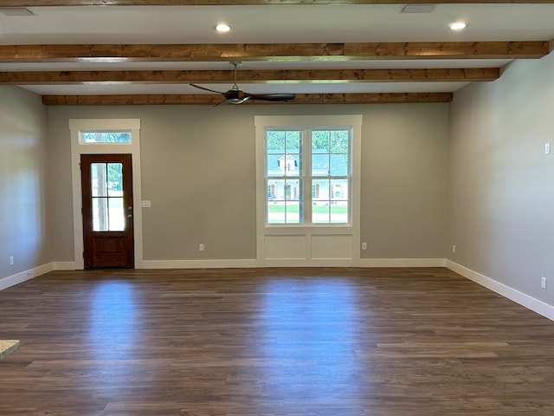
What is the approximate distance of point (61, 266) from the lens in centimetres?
621

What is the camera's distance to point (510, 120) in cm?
445

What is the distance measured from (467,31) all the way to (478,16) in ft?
1.12

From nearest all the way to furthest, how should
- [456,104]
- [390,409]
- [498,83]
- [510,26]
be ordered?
1. [390,409]
2. [510,26]
3. [498,83]
4. [456,104]

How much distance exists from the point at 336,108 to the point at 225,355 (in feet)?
15.1

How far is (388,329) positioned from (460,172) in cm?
343

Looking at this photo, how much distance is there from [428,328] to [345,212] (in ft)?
10.3

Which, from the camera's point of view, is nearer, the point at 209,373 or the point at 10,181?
the point at 209,373

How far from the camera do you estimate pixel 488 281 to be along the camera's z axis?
491 centimetres

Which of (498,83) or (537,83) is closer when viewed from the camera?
(537,83)

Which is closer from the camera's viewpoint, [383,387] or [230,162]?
[383,387]

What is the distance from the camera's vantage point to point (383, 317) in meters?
3.80

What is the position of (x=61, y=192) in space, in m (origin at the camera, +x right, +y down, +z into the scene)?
(-3.76, -0.26, 6.16)

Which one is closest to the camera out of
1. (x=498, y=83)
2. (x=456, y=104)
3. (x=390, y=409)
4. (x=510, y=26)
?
(x=390, y=409)

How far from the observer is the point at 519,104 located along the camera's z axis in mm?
4277

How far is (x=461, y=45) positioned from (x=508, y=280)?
2.91m

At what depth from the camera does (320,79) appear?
482cm

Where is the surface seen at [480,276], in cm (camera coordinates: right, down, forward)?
(294, 98, 511)

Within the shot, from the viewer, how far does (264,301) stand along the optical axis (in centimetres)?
439

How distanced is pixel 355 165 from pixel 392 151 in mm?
695

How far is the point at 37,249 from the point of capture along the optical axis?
583 cm

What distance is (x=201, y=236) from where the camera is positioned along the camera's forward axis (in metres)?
6.25

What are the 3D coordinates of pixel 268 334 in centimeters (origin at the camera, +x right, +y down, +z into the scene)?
(-8, 121, 339)
